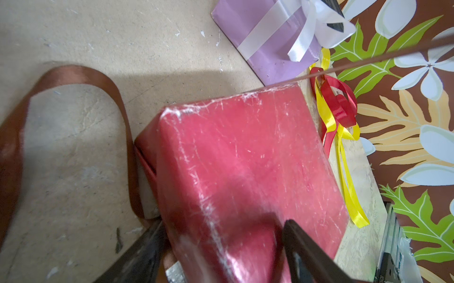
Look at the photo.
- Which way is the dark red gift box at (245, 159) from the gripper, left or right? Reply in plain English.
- Relative to the gripper, the dark red gift box at (245, 159) is on the right.
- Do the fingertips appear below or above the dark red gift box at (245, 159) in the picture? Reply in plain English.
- In the picture, the fingertips are below the dark red gift box at (245, 159).
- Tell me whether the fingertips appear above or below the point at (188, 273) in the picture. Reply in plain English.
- In the picture, the fingertips are above the point at (188, 273).
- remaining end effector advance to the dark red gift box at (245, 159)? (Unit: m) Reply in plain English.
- The remaining forward travel before the fingers are even with the dark red gift box at (245, 159) is 0.014 m.
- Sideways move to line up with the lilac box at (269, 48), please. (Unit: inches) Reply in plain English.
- To line the gripper up with the lilac box at (269, 48), it needs to move 2.3 in to the right.
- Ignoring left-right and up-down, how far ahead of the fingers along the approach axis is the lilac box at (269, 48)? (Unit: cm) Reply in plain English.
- To be level with the lilac box at (269, 48), the gripper must still advance 17.2 cm.
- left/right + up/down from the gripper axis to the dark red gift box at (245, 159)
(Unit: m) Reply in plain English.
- In the gripper's frame, pointing the fingers straight at the dark red gift box at (245, 159) calls for a shift of 0.011 m to the right and 0.038 m up.
